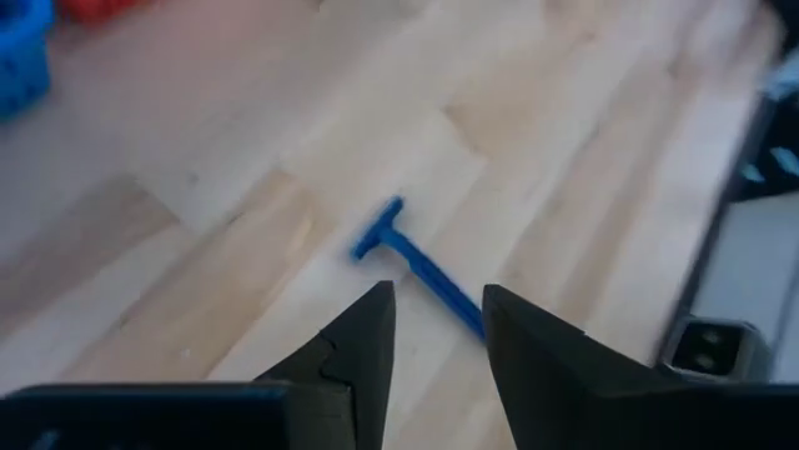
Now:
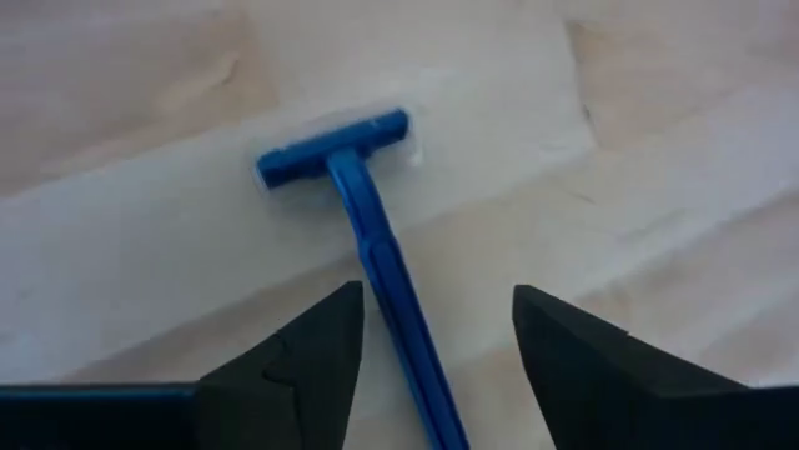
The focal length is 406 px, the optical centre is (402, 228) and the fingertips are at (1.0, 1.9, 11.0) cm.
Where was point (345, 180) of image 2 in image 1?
[394, 238]
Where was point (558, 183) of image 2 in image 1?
[479, 189]
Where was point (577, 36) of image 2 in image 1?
[452, 114]
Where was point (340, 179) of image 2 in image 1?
[391, 239]
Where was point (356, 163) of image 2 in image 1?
[389, 230]
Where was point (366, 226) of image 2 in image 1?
[409, 255]
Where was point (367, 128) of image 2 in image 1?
[387, 211]
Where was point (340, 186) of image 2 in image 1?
[393, 243]
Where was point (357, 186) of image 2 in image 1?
[396, 239]
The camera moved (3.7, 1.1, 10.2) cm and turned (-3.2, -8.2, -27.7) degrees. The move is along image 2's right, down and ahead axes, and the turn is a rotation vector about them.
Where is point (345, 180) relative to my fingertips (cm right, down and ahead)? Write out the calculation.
In image 1: (394, 238)
Lens distortion: small
Corrected for the turn = (394, 238) rotated by (3.2, 8.2, 27.7) degrees = (452, 225)
Shift in x = 452 - 345 = 107 px
Pixels from centre = 452 - 402 = 50 px
Depth = (focal length × move right - pixels from centre × move ahead) / shift = (406 × 3.7 - 50 × 10.2) / 107 = (1502.2 - 510) / 107 = 992.2 / 107 = 9.3 cm
Right of the camera = (x - centre x) × depth / focal length = (345 - 402) × 9.3 / 406 = -1.3 cm
Down from the camera = (y - centre y) × depth / focal length = (180 - 228) × 9.3 / 406 = -1.1 cm
Offset = (right, down, depth) - fingertips = (-1.3, -1.1, 9.3) - (1.0, 1.9, 11.0) = (-2.3, -3.0, -1.7) cm
Between the fingers? no
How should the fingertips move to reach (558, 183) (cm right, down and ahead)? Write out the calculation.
In image 1: (479, 189)
Lens distortion: small
Corrected for the turn = (479, 189) rotated by (3.2, 8.2, 27.7) degrees = (555, 221)
Shift in y = 221 - 183 = 38 px
Pixels from centre = 221 - 228 = -7 px
Depth = (focal length × move down - pixels from centre × move ahead) / shift = (406 × 1.1 - (-7) × 10.2) / 38 = (446.6 - (-71.4)) / 38 = 518 / 38 = 13.6 cm
Right of the camera = (x - centre x) × depth / focal length = (558 - 402) × 13.6 / 406 = 5.2 cm
Down from the camera = (y - centre y) × depth / focal length = (183 - 228) × 13.6 / 406 = -1.5 cm
Offset = (right, down, depth) - fingertips = (5.2, -1.5, 13.6) - (1.0, 1.9, 11.0) = (4.2, -3.4, 2.6) cm
Between the fingers? no
